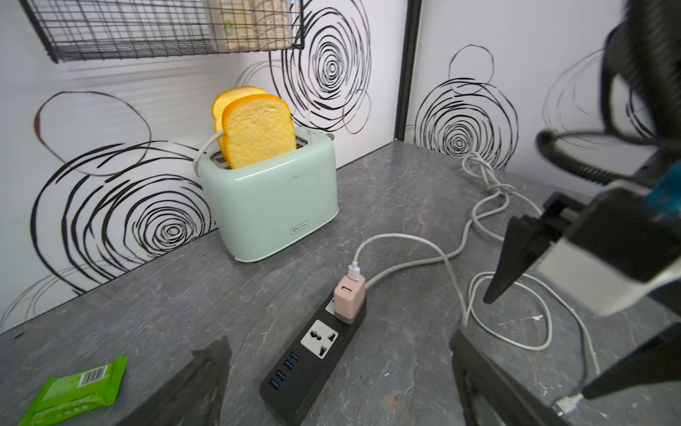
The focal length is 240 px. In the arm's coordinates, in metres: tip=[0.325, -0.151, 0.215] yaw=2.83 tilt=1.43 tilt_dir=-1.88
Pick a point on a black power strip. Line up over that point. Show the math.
Black power strip: pixel (313, 354)
Where the gripper would land: below the picture
Error right in the picture ≈ -0.036 m
Error up in the picture ≈ 0.088 m
Picture right, in the arm's axes = (cos(yaw), sin(yaw)) = (cos(2.83), sin(2.83)) = (-0.952, 0.307)
Picture up, in the arm's axes = (-sin(yaw), cos(yaw)) = (-0.307, -0.952)
Move = error right · picture right + error up · picture up = -0.036 · (-0.952, 0.307) + 0.088 · (-0.307, -0.952) = (0.007, -0.095) m
Target = tip + move = (0.325, -0.151) + (0.007, -0.095) = (0.332, -0.246) m
Length of the move = √(0.007² + (-0.095)²) = 0.095 m
Lined up before moving (within 0.02 m)? 0.095 ≥ 0.02, so no
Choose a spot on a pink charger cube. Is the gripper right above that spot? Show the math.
Pink charger cube: pixel (350, 300)
Where the gripper would land: below the picture
Error right in the picture ≈ 0.008 m
Error up in the picture ≈ 0.121 m
Picture right, in the arm's axes = (cos(yaw), sin(yaw)) = (cos(2.83), sin(2.83)) = (-0.952, 0.307)
Picture up, in the arm's axes = (-sin(yaw), cos(yaw)) = (-0.307, -0.952)
Move = error right · picture right + error up · picture up = 0.008 · (-0.952, 0.307) + 0.121 · (-0.307, -0.952) = (-0.045, -0.113) m
Target = tip + move = (0.325, -0.151) + (-0.045, -0.113) = (0.280, -0.264) m
Length of the move = √((-0.045)² + (-0.113)²) = 0.122 m
Lined up (within 0.02 m)? 0.122 ≥ 0.02, so no
